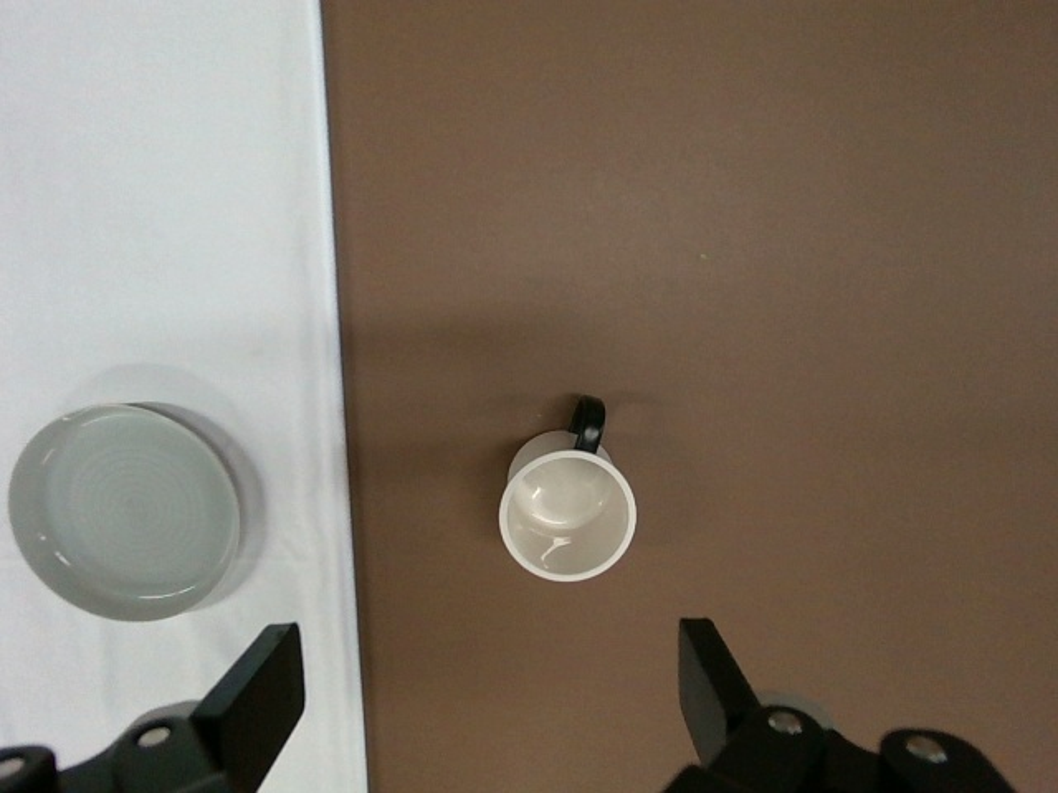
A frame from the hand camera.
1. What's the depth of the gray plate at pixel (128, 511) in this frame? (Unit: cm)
Roughly 52.8 centimetres
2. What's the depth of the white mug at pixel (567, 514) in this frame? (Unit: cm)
Roughly 53.2 centimetres
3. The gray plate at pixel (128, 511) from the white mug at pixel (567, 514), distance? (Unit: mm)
Roughly 366 millimetres
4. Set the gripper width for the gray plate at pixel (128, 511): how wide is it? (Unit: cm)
Roughly 18.7 centimetres
